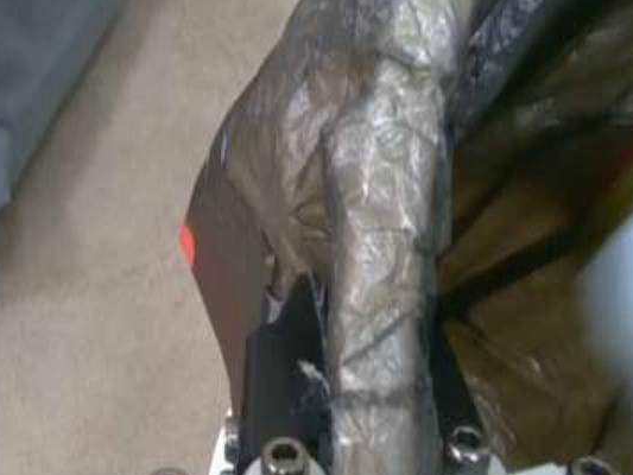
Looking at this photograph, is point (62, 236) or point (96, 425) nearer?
point (96, 425)

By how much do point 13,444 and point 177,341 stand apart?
186mm

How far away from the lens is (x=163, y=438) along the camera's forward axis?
566 mm

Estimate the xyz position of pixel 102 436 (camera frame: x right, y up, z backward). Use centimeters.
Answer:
(-21.7, -15.1, -56.0)

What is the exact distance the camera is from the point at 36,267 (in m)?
0.66

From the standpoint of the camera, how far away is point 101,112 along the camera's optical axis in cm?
82.4

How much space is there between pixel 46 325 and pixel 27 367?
0.04m

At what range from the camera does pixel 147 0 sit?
98.2cm

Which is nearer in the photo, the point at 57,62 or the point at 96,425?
the point at 96,425

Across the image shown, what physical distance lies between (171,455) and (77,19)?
434mm

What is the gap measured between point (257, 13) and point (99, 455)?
2.087 feet

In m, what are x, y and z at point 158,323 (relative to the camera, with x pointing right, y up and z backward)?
(-0.180, -0.073, -0.640)

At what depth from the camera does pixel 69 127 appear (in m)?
0.80

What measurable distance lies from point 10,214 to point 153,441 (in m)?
0.32

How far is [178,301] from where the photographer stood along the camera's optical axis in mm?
659

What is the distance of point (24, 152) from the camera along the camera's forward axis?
2.240 feet

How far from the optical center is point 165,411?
0.58 m

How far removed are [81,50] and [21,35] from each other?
0.585 ft

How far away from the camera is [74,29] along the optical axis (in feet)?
2.35

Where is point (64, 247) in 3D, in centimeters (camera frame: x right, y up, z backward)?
(-30.7, -0.9, -68.2)
